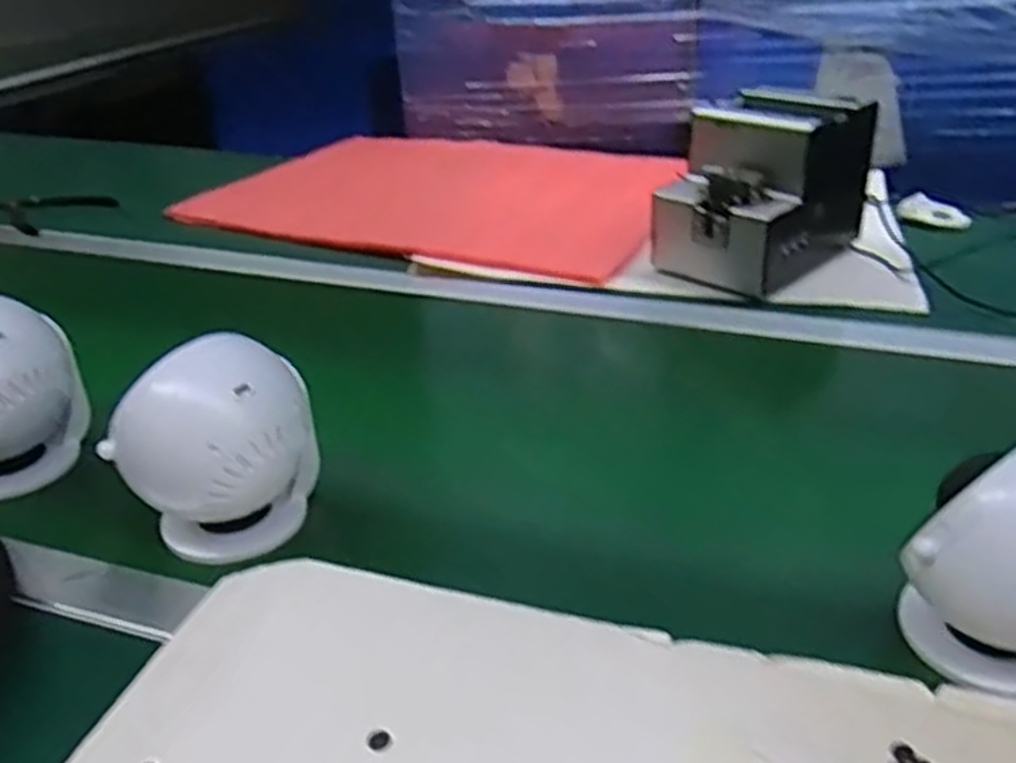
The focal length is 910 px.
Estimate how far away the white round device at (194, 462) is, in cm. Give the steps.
Edges: (157, 360), (291, 538)
Real size ≈ 13.0 cm
Apparent size = √((291 − 157)² + (538 − 360)²) = 223 px
Depth = focal length × real size / apparent size = 910 × 13.0 / 223 = 53.0 cm
